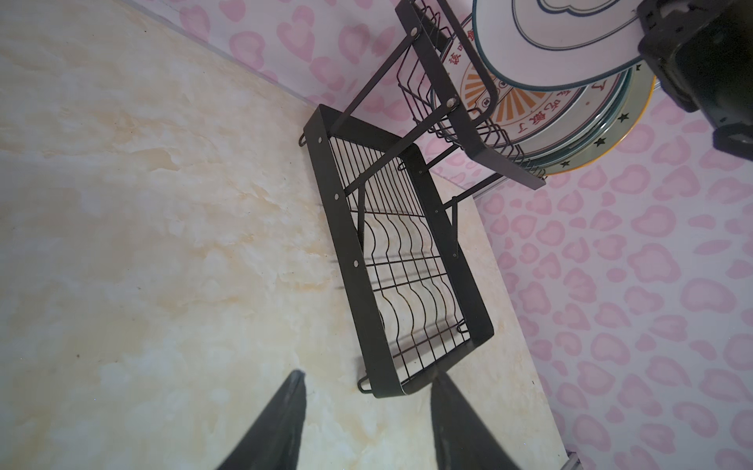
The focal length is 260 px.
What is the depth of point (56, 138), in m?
0.244
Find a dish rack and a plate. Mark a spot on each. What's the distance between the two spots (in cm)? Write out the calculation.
Dish rack: at (422, 322), depth: about 46.5 cm
Plate: at (547, 44), depth: about 24.0 cm
Difference in the image plane: about 31.4 cm
Depth difference = 46.5 - 24.0 = 22.5 cm
Straight-line distance = sqrt(difference in the image plane^2 + depth difference^2) = sqrt(31.4^2 + 22.5^2) = 38.6 cm
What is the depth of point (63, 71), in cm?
27.0
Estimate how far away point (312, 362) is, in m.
0.315
